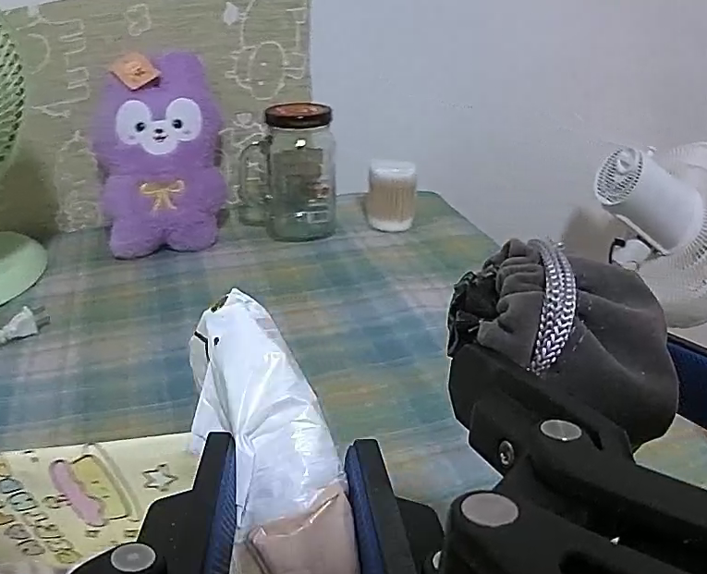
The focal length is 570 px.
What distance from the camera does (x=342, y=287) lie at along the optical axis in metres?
0.535

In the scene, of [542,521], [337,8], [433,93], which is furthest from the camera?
[433,93]

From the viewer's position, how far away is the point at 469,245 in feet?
2.048

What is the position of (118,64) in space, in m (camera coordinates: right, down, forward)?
(-0.248, -0.245, 0.546)

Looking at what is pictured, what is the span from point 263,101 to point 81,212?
0.259 meters

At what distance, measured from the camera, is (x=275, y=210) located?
0.607 meters

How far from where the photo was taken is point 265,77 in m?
0.637

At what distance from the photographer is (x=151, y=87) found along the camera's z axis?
552mm

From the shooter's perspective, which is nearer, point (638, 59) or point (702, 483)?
point (702, 483)

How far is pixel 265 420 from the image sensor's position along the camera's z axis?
0.115m

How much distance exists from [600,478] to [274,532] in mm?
61

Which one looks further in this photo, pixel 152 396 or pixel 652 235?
pixel 652 235

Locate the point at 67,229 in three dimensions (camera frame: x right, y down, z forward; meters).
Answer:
(-0.350, -0.073, 0.634)

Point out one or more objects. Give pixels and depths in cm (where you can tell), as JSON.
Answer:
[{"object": "purple plush toy", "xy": [160, 157], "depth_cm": 54.3}, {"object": "white plastic packet", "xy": [270, 408], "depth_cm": 11.6}, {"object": "cotton-swab tub", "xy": [392, 194], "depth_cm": 62.9}, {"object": "glass jar", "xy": [299, 175]}, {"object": "yellow patterned storage box", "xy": [22, 490], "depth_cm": 20.6}]

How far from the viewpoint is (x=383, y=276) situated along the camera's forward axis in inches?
21.80

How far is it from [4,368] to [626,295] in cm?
45.1

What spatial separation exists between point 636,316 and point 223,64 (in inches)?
23.42

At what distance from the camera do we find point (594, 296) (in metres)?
0.126
